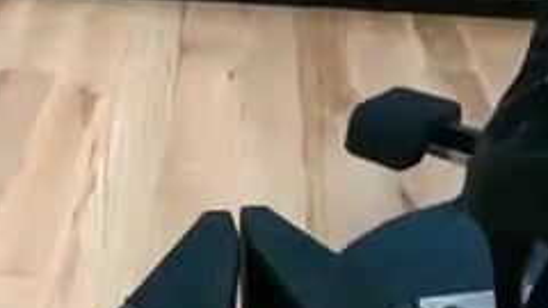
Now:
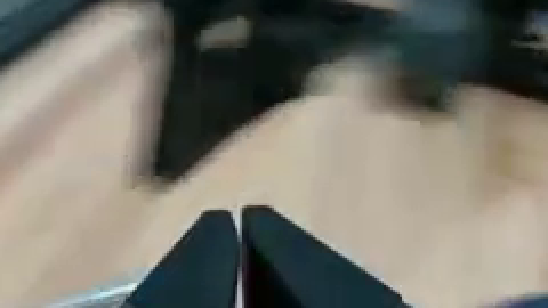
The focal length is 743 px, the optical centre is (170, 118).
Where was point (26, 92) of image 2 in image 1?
out of view
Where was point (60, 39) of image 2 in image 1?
out of view
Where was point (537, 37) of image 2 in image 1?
out of view
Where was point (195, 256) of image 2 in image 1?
on the gripper
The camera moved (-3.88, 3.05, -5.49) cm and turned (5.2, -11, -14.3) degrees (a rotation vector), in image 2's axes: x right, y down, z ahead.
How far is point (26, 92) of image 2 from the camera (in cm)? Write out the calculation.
Match in image 1: out of view, so can't triangulate
Estimated depth ≈ 56.7 cm
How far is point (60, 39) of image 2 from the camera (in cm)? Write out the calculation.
Match in image 1: out of view, so can't triangulate
Estimated depth ≈ 64.7 cm
